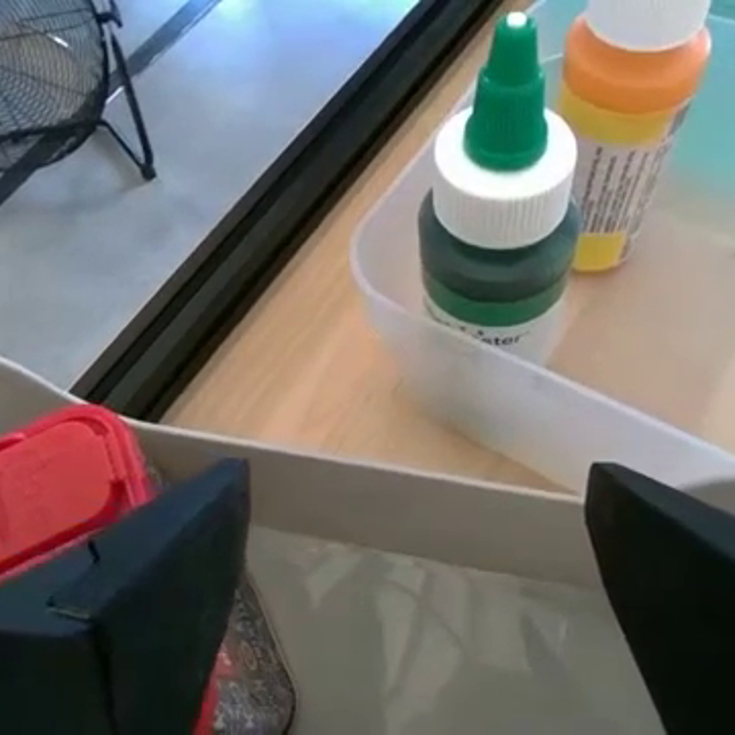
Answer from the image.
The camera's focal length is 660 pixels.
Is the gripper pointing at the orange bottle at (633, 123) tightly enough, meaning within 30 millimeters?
no
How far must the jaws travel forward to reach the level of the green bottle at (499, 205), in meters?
approx. 0.027 meters
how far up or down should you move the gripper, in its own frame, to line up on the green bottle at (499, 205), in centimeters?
4.3 centimeters up
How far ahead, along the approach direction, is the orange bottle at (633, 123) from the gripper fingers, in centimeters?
approx. 8.2 centimeters
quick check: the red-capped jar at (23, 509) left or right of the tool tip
left
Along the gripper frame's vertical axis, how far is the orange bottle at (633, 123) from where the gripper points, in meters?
0.058 meters up
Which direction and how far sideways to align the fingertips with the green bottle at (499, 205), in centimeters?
1.6 centimeters to the right
